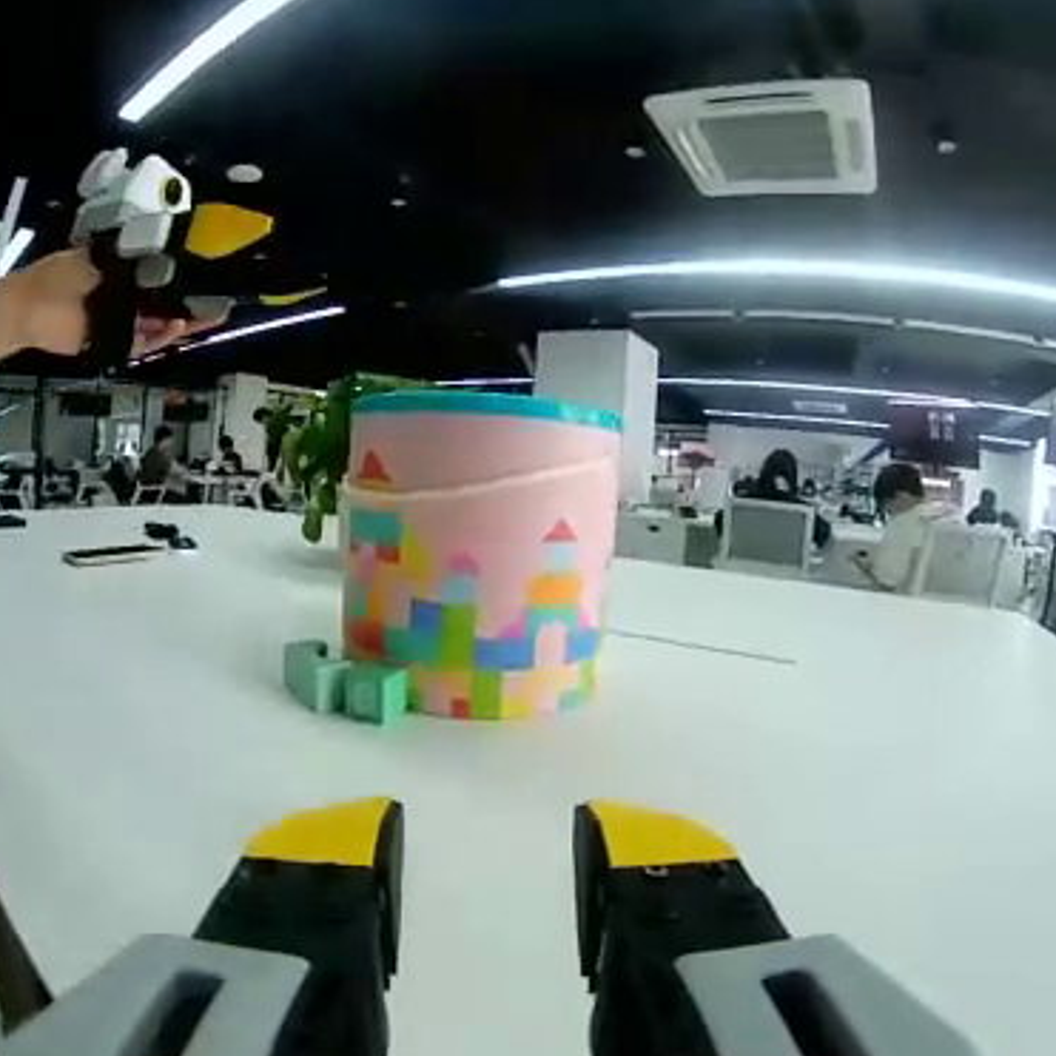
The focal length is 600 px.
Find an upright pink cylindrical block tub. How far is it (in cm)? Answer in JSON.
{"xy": [479, 553], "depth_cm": 35.7}
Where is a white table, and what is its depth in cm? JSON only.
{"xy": [875, 752], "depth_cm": 29.9}
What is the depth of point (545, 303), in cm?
501.2
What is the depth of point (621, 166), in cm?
271.8
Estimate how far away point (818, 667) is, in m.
0.487
